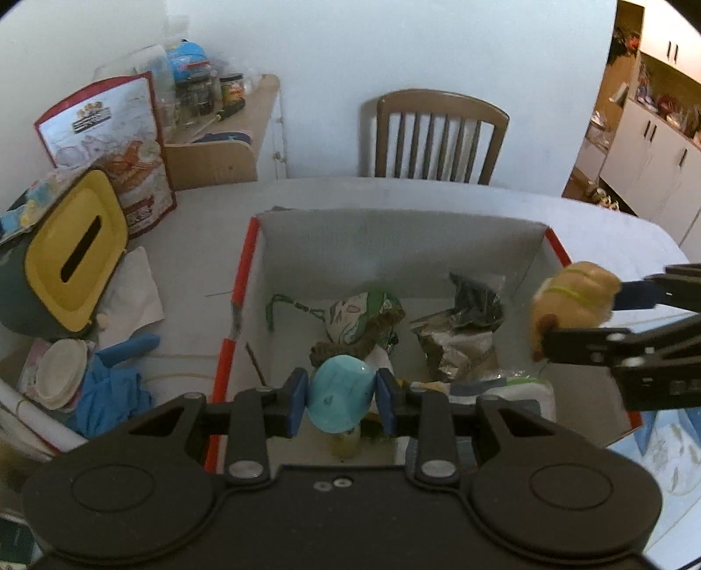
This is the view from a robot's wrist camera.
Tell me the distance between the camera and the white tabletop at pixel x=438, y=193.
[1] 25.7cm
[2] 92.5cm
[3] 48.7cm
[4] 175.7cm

[3] 48.7cm

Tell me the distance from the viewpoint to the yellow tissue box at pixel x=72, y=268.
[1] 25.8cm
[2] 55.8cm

[1] 25.8cm

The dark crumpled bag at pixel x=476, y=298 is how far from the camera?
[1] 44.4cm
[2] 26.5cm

[2] 26.5cm

